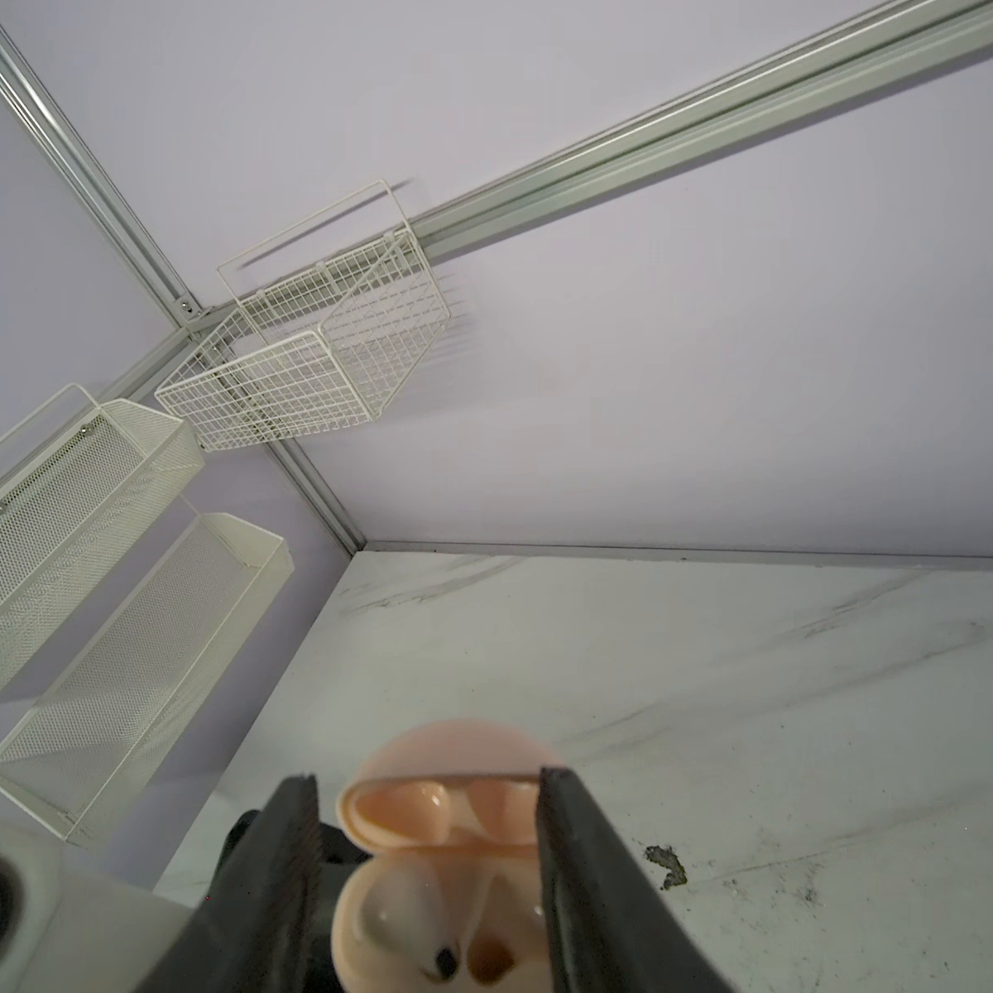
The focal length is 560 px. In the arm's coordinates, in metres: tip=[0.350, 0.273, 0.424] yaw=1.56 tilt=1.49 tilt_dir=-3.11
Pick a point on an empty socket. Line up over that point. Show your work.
Empty socket: pixel (488, 954)
Where the gripper would land: (437, 822)
Gap right in the picture ~ 0.002 m
Gap up in the picture ~ -0.014 m
Picture right, in the arm's axes = (cos(yaw), sin(yaw)) = (cos(1.56), sin(1.56)) = (0.011, 1.000)
Picture up, in the arm's axes = (-sin(yaw), cos(yaw)) = (-1.000, 0.011)
Move = gap right * picture right + gap up * picture up = 0.002 * (0.011, 1.000) + (-0.014) * (-1.000, 0.011) = (0.014, 0.002) m
Target = tip + move = (0.350, 0.273) + (0.014, 0.002) = (0.364, 0.275) m
Length of the move = sqrt(0.014**2 + 0.002**2) = 0.014 m
Already lined up (within 0.02 m)? 0.014 < 0.02, so yes
